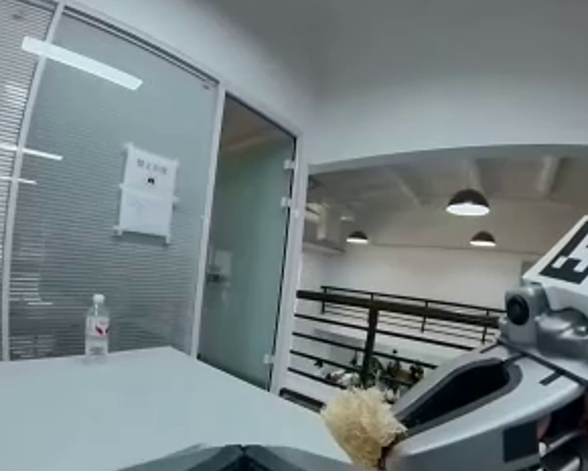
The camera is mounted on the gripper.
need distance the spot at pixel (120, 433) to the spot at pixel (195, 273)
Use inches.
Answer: ~51.9in
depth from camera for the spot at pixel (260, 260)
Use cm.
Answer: ~238.5cm
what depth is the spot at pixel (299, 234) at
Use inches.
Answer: ~98.0in
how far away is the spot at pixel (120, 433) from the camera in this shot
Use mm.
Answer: ~415mm
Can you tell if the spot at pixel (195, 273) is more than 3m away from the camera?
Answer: no
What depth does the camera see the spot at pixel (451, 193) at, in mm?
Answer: ~3003mm
